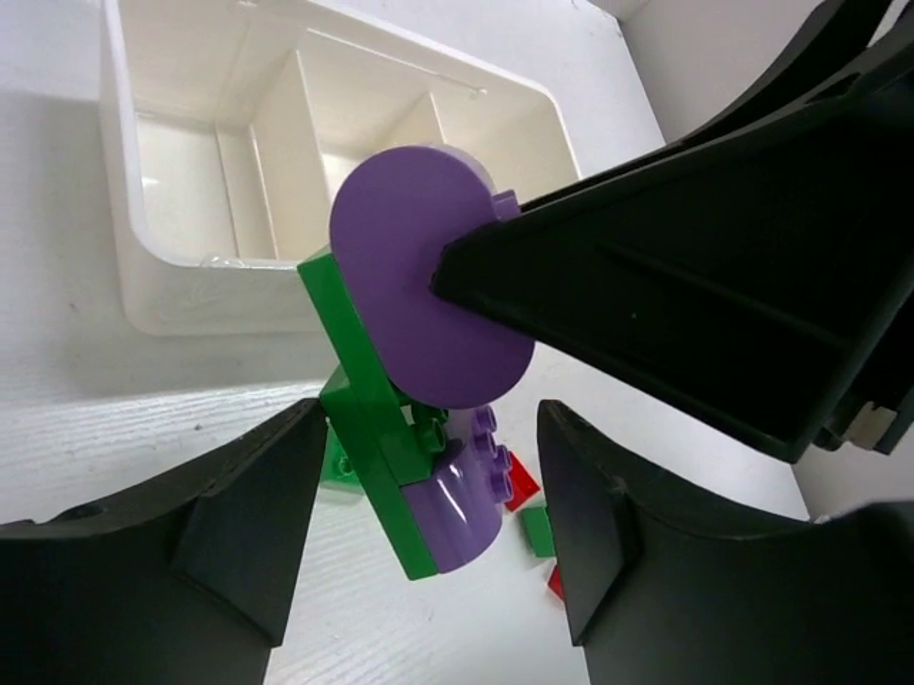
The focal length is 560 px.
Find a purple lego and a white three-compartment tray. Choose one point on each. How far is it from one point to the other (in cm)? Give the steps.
Purple lego: pixel (410, 200), depth ~ 12.1 cm
White three-compartment tray: pixel (243, 106), depth ~ 30.3 cm
Offset in the image plane ~ 14.7 cm
Depth offset = 30.3 - 12.1 = 18.2 cm
Straight-line distance = sqrt(offset in the image plane**2 + depth offset**2) = sqrt(14.7**2 + 18.2**2) = 23.4 cm
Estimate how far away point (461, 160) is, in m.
0.118
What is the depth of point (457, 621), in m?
0.306
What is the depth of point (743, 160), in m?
0.103
